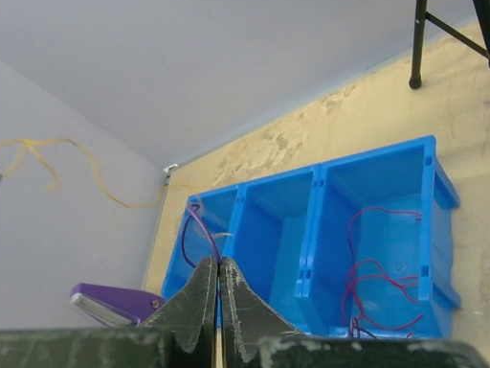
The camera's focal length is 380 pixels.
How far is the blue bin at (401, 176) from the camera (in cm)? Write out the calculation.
Actual size ≈ 17.3 cm
Edge pixels: (310, 238), (451, 236)
Apparent size = √((451 - 310)² + (238 - 236)²) = 141 px
Distance from the camera = focal length · actual size / apparent size = 380 · 17.3 / 141 = 46.6 cm
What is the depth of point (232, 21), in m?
0.713
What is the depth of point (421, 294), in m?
0.377
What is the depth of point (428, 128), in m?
0.578
